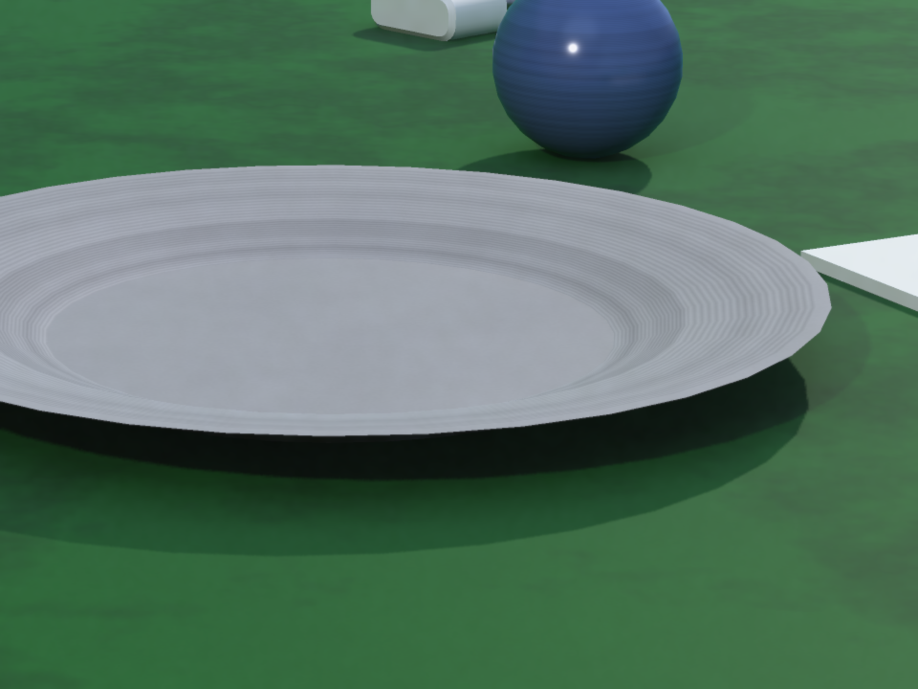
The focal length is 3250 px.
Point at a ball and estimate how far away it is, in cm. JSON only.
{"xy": [587, 72], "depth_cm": 84.4}
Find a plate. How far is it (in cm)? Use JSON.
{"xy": [380, 301], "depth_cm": 72.0}
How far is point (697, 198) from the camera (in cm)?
83.2
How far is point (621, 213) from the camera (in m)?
0.760
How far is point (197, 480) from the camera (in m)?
0.614
